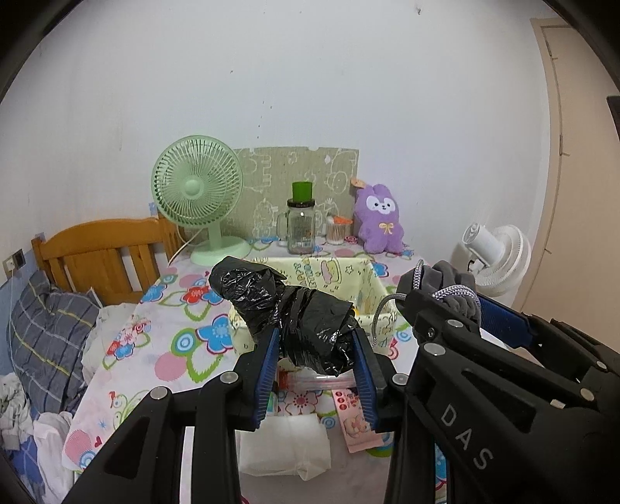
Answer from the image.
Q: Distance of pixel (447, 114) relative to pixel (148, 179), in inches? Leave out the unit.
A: 40.6
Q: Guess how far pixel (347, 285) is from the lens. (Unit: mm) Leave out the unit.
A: 402
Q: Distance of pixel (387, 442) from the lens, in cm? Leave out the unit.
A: 20.6
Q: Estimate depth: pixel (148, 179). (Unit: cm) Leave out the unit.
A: 59.4
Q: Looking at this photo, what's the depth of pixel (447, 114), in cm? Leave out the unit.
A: 60.0
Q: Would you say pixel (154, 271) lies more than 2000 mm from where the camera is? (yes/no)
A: No
